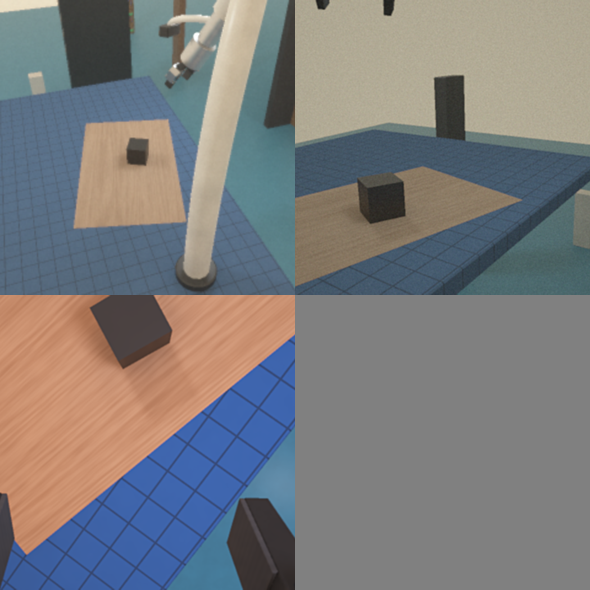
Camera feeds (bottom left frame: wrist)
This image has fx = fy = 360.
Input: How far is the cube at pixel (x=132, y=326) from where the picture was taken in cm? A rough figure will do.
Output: Approx. 33 centimeters
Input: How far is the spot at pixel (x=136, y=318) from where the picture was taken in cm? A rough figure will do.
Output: Approx. 33 centimeters
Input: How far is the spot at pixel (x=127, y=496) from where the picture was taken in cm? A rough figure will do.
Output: Approx. 40 centimeters
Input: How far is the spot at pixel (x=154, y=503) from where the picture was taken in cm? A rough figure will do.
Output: Approx. 40 centimeters
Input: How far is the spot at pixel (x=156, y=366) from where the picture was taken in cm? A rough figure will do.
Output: Approx. 39 centimeters
